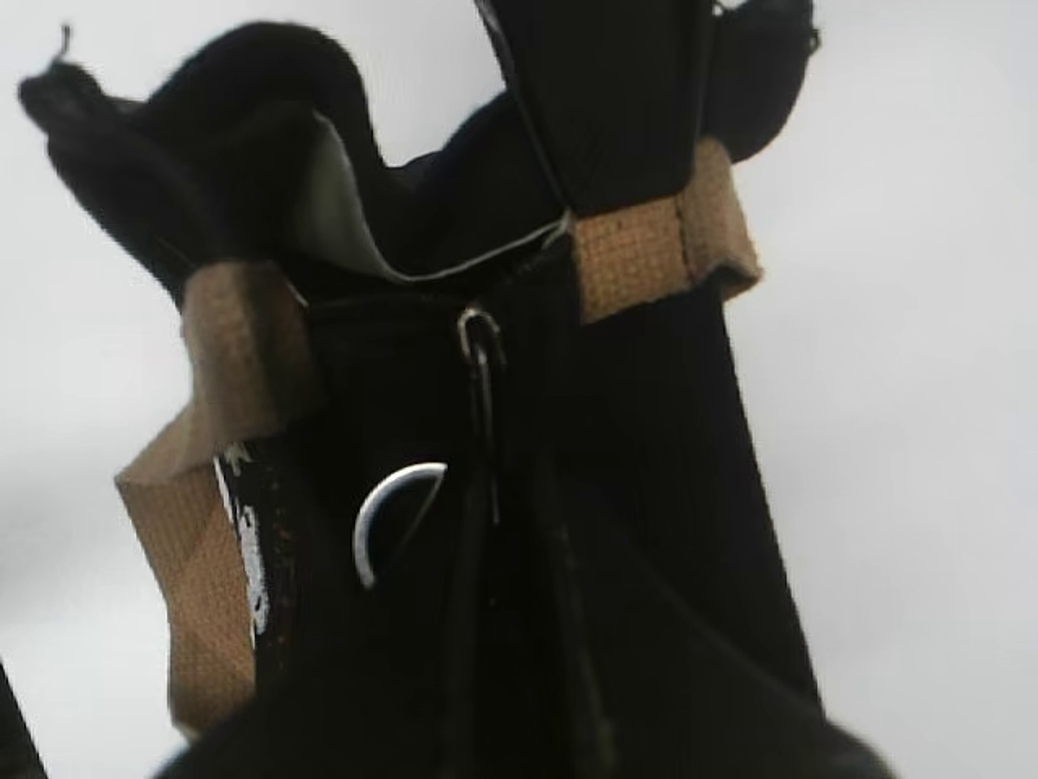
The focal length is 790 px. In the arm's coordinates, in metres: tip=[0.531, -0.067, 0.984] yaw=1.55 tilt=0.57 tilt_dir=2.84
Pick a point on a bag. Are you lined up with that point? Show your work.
Bag: pixel (539, 542)
Where the gripper would land: (415, 484)
Error right in the picture ~ -0.002 m
Error up in the picture ~ 0.000 m
Picture right, in the arm's axes = (cos(yaw), sin(yaw)) = (cos(1.55), sin(1.55)) = (0.021, 1.000)
Picture up, in the arm's axes = (-sin(yaw), cos(yaw)) = (-1.000, 0.021)
Move = error right * picture right + error up * picture up = -0.002 * (0.021, 1.000) + 0.000 * (-1.000, 0.021) = (0.000, -0.002) m
Goal = tip + move = (0.531, -0.067) + (0.000, -0.002) = (0.531, -0.069) m
Distance to move = sqrt(0.000**2 + (-0.002)**2) = 0.002 m
Lined up (within 0.02 m)? 0.002 < 0.02, so yes
